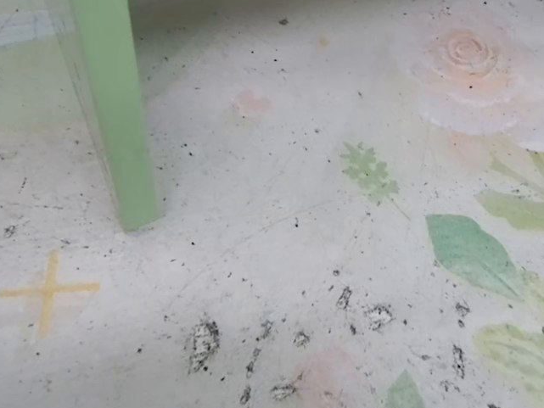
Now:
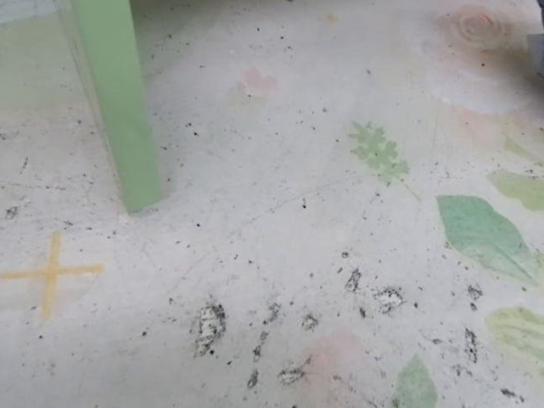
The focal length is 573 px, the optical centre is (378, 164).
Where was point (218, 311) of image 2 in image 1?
[212, 328]
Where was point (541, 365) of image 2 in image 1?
[527, 380]
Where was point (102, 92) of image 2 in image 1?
[103, 116]
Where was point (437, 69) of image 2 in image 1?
[426, 91]
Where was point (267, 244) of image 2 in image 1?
[260, 262]
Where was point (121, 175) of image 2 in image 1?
[119, 195]
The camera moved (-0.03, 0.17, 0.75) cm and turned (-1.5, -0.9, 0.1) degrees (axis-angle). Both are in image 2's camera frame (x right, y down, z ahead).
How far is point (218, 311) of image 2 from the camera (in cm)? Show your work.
In image 1: (212, 328)
Lens distortion: small, but non-square pixels can throw off triangulation
Depth ~ 21.4 cm
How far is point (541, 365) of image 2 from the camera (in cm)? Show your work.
In image 1: (527, 380)
Lens distortion: small, but non-square pixels can throw off triangulation
Depth ~ 23.1 cm
